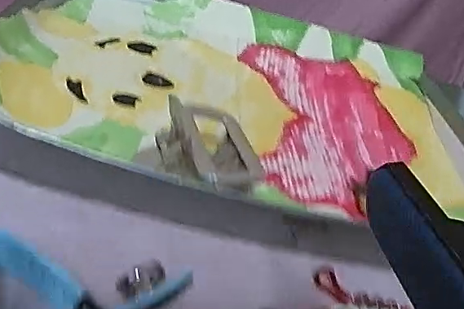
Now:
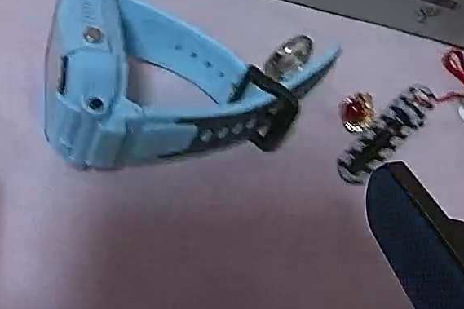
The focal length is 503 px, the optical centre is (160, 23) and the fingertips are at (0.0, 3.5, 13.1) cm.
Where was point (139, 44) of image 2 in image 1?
out of view
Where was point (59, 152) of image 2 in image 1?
out of view
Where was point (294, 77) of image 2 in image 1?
[136, 304]
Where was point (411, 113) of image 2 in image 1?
out of view
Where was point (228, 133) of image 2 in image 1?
out of view
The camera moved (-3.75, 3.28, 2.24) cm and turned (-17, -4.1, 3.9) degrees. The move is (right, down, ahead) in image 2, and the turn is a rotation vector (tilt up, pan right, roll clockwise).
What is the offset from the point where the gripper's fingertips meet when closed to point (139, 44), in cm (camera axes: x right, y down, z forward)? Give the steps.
In image 1: out of view, so can't triangulate
Depth by eye ≈ 17.1 cm
Right of the camera = (x − centre x) × depth / focal length = (139 − 160) × 17.1 / 503 = -0.7 cm
Down from the camera = (y − centre y) × depth / focal length = (44 − 23) × 17.1 / 503 = 0.7 cm
Offset = (right, down, depth) − fingertips = (-0.7, 0.7, 17.1) − (0.0, 3.5, 13.1) = (-0.7, -2.8, 4.0) cm
Between the fingers? no
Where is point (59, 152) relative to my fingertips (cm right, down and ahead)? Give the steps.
In image 1: out of view, so can't triangulate
Depth by eye ≈ 13.7 cm
Right of the camera = (x − centre x) × depth / focal length = (59 − 160) × 13.7 / 503 = -2.8 cm
Down from the camera = (y − centre y) × depth / focal length = (152 − 23) × 13.7 / 503 = 3.5 cm
Offset = (right, down, depth) − fingertips = (-2.8, 3.5, 13.7) − (0.0, 3.5, 13.1) = (-2.8, 0.0, 0.6) cm
Between the fingers? maybe
